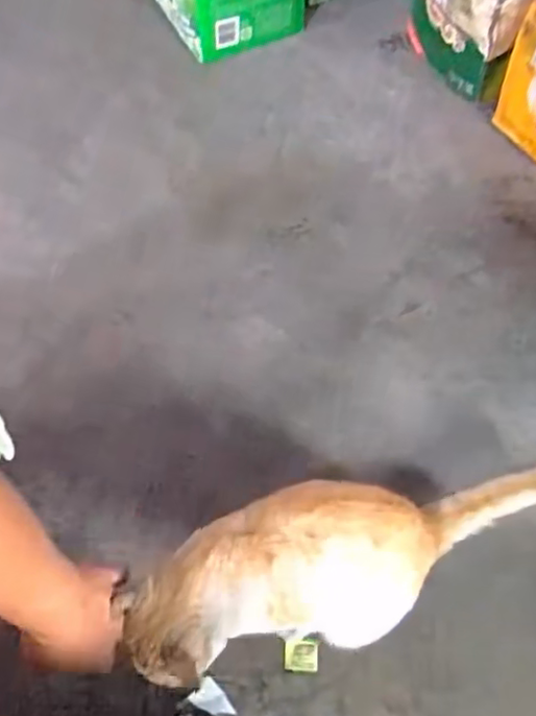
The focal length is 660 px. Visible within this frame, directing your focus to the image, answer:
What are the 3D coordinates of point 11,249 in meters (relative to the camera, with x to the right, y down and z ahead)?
(-0.456, -0.193, 1.164)

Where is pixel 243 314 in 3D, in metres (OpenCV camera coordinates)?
(-0.037, -0.064, 0.972)

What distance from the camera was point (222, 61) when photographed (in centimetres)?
124.9

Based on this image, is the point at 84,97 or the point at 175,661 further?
the point at 84,97

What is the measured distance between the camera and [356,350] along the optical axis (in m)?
0.93

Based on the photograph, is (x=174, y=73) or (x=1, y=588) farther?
(x=174, y=73)

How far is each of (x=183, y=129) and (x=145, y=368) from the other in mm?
478

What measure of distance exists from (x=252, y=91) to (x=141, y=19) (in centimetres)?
30.3

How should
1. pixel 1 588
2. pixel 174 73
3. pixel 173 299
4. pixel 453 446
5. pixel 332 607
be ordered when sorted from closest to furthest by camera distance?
pixel 1 588, pixel 332 607, pixel 453 446, pixel 173 299, pixel 174 73

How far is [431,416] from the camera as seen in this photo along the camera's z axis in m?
0.88

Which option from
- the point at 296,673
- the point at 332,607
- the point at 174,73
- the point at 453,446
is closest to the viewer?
the point at 332,607

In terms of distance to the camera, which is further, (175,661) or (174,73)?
(174,73)

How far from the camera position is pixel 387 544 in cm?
59.4

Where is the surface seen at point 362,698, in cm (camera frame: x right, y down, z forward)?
(10.1, 36.4, 71.3)

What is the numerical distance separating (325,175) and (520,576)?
0.68 meters

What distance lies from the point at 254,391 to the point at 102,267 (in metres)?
0.37

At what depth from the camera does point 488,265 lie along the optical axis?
99.5 centimetres

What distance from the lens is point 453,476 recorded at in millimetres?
847

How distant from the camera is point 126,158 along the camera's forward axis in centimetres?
113.8

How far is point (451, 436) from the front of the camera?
86.4 centimetres

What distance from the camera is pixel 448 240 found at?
102.4cm

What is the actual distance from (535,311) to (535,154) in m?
0.30

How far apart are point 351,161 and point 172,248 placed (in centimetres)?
34.6
